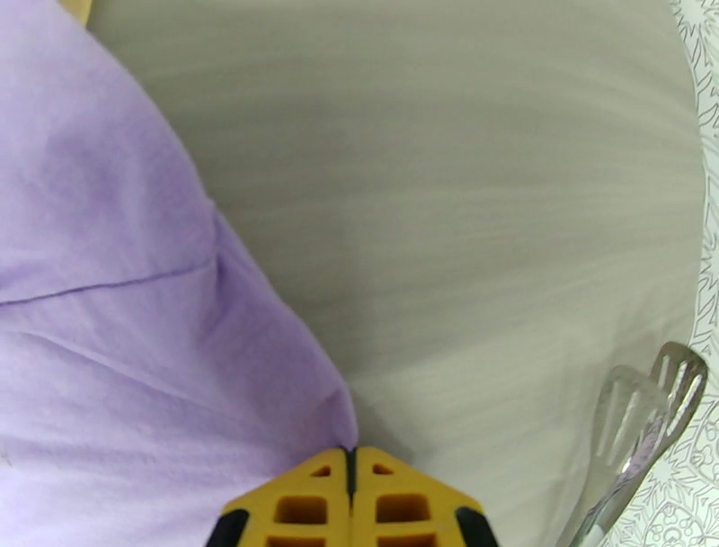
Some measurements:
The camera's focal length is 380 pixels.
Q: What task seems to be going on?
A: Moving or folding purple cloth.
Q: The point at <83, 414> — depth? Reply in plain English.
A: Somewhere near 3.2 in.
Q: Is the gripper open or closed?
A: The gripper is closed.
Q: What distance is there between the metal slotted utensil @ <652, 405> and the point at <188, 332>? Reply in plain English.
A: Around 6.9 in, point to point.
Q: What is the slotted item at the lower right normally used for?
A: It is normally used for picking up or serving food.
Q: For the point at <541, 490> and the metal slotted utensil @ <652, 405>, whose distance to the camera is larger? Reply in plain English.
A: The point at <541, 490> is further away.
